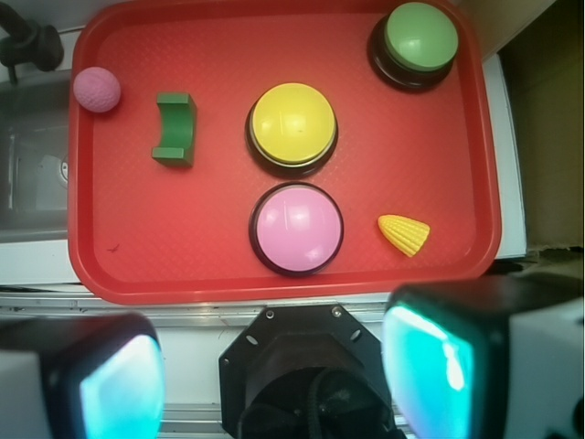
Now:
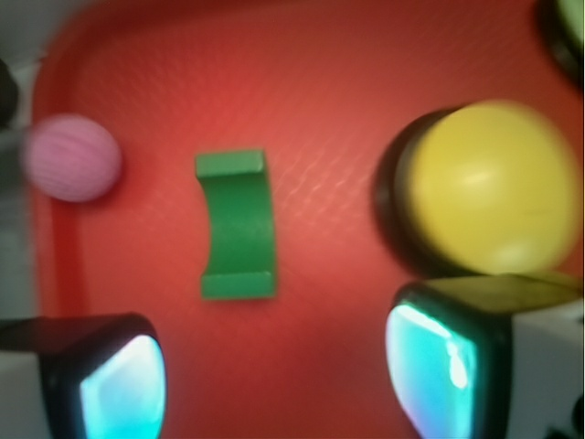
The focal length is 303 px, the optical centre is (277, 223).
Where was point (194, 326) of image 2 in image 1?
[147, 184]
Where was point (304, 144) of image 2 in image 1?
[218, 97]
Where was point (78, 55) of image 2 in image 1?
[102, 34]
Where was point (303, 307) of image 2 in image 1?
[205, 179]
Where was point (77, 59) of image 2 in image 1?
[101, 36]
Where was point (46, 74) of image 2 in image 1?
[83, 42]
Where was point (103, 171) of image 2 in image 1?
[110, 96]
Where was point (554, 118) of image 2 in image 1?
[359, 96]
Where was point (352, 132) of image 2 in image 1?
[244, 93]
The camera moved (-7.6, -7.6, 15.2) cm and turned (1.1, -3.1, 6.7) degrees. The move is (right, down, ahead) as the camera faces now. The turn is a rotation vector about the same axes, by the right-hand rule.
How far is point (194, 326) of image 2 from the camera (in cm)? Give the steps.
Same point in image 1: (147, 184)
Lens distortion: small
Corrected for the turn = (147, 184) rotated by (-1.1, 3.1, -6.7) degrees = (163, 205)
Parallax in y = 205 - 326 = -121 px
Pixels from centre = 205 - 223 = -18 px
Depth = (focal length × move down - pixels from centre × move ahead) / parallax = (303 × (-7.6) - (-18) × 15.2) / (-121) = (-2302.8 - (-273.6)) / (-121) = -2029.2 / (-121) = 16.8 cm
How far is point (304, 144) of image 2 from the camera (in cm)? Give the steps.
Same point in image 1: (218, 97)
Lens distortion: small
Corrected for the turn = (218, 97) rotated by (-1.1, 3.1, -6.7) degrees = (222, 112)
Parallax in x = 222 - 304 = -82 px
Pixels from centre = 222 - 277 = -55 px
Depth = (focal length × move right - pixels from centre × move ahead) / parallax = (303 × (-7.6) - (-55) × 15.2) / (-82) = (-2302.8 - (-836)) / (-82) = -1466.8 / (-82) = 17.9 cm
